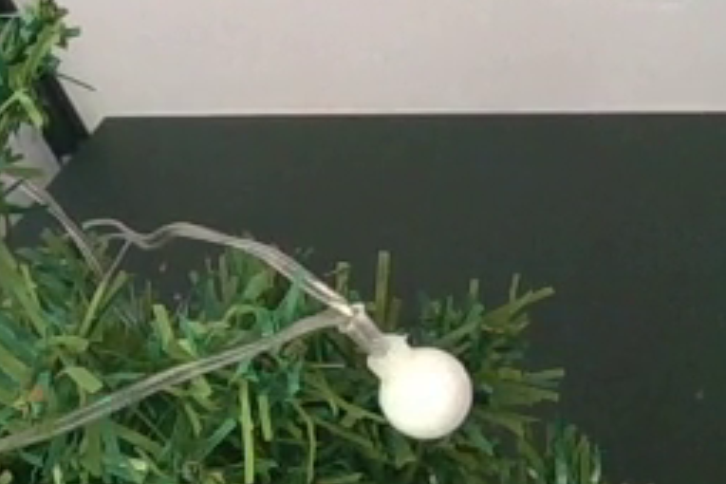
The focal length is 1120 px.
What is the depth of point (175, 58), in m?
0.93
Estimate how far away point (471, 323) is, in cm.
25.4
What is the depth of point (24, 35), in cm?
18.3
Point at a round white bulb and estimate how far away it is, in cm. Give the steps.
Location: (428, 394)
Edges: (381, 348), (457, 425)
Size in pixels = sqrt((457 - 381)**2 + (425 - 348)**2) = 108 px
Actual size ~ 1.8 cm
Distance = focal length * actual size / size in pixels = 1120 * 1.8 / 108 = 18.7 cm
